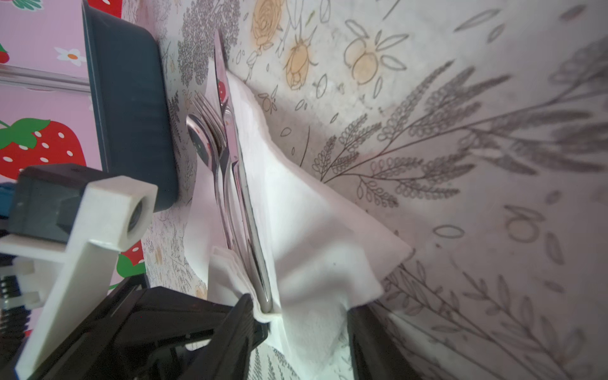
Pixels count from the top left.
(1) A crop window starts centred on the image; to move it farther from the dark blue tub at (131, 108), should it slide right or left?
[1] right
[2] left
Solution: 1
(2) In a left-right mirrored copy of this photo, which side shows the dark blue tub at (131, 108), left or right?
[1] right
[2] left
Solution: 1
